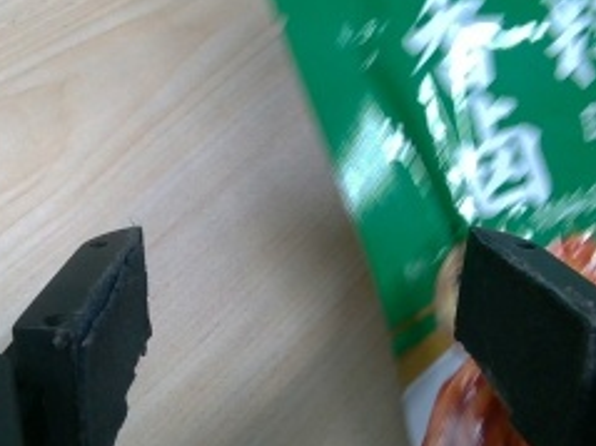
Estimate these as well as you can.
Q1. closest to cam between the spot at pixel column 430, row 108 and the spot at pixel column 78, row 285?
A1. The spot at pixel column 78, row 285

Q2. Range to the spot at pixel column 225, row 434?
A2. 12.7 cm

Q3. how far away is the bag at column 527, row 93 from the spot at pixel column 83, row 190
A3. 12.0 cm

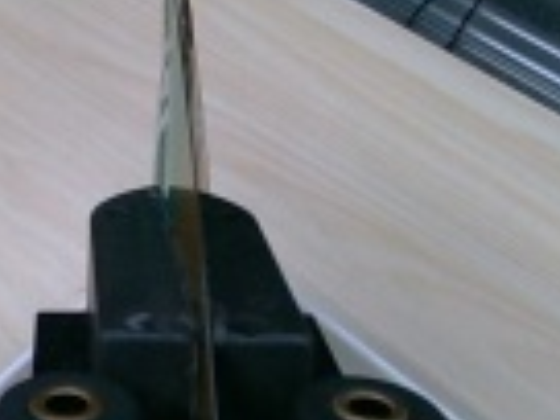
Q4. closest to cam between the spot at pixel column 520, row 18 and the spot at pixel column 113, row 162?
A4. The spot at pixel column 113, row 162

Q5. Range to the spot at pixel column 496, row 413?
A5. 35.6 cm

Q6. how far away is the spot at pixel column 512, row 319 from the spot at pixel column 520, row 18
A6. 105.1 cm

